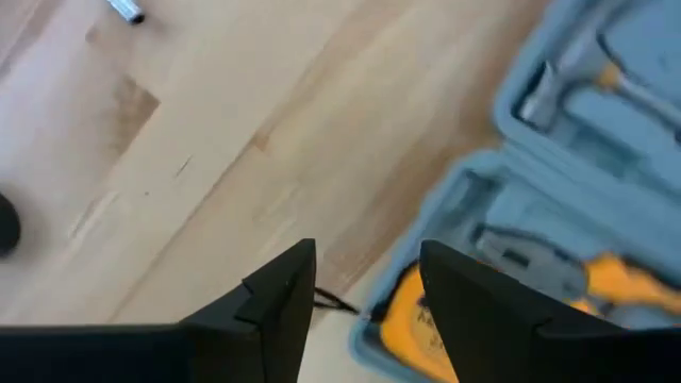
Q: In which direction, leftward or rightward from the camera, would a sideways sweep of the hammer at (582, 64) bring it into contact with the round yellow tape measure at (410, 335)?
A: Leftward.
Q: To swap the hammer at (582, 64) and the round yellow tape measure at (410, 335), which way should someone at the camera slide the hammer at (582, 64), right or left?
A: Left.
